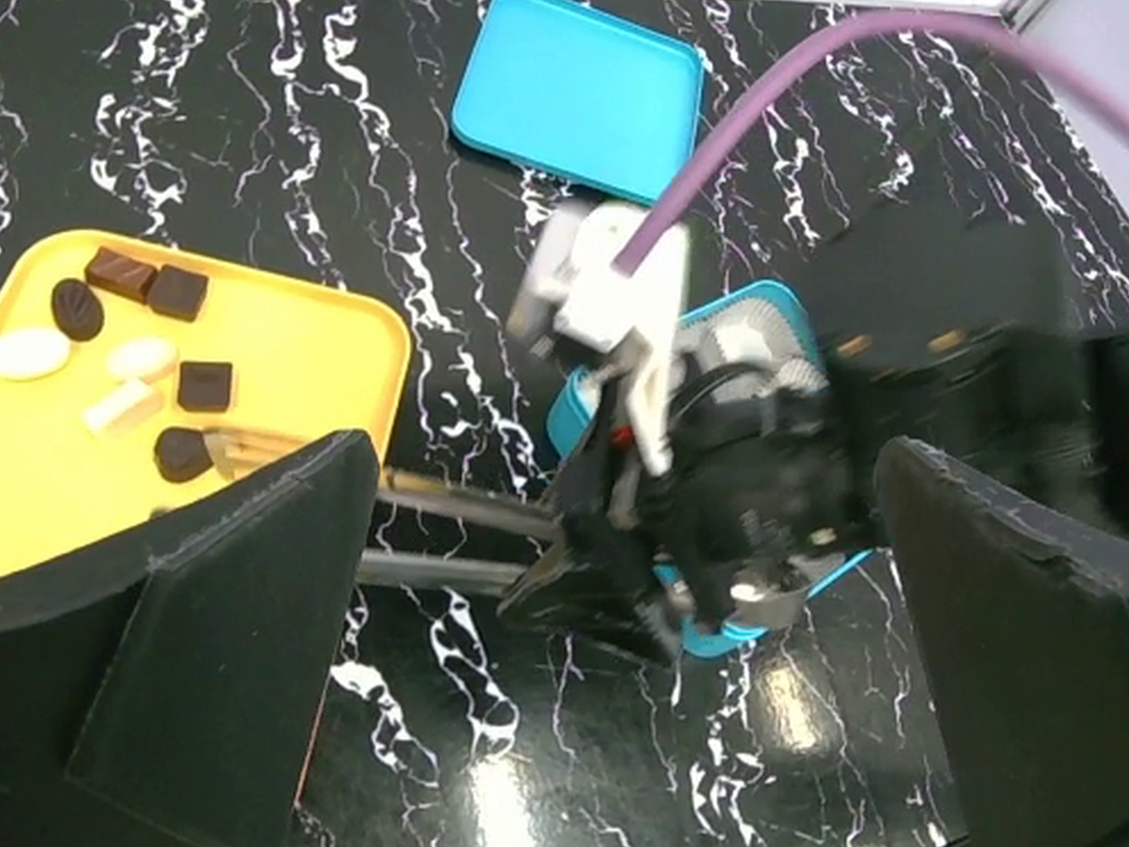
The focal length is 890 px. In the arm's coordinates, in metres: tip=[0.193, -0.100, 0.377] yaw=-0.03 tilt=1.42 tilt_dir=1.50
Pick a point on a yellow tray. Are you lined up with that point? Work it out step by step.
Yellow tray: at (14, 483)
Going straight down, the gripper lands at: (404, 736)
Error right in the image ≈ -0.211 m
Error up in the image ≈ 0.105 m
Image right, in the arm's axes = (cos(yaw), sin(yaw)) = (cos(-0.03), sin(-0.03)) = (1.000, -0.030)
Image up, in the arm's axes = (-sin(yaw), cos(yaw)) = (0.030, 1.000)
Move = error right · image right + error up · image up = -0.211 · (1.000, -0.030) + 0.105 · (0.030, 1.000) = (-0.208, 0.111) m
Goal = tip + move = (0.193, -0.100) + (-0.208, 0.111) = (-0.015, 0.011) m
Length of the move = √((-0.208)² + 0.111²) = 0.236 m
Lined up (within 0.02 m)? 0.236 ≥ 0.02, so no
